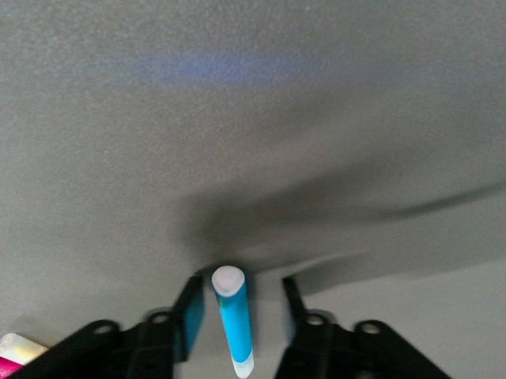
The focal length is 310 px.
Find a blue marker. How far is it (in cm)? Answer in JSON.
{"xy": [229, 282], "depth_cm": 12.4}
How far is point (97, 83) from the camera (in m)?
0.081
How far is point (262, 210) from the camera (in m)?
0.112
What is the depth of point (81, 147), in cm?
9.6
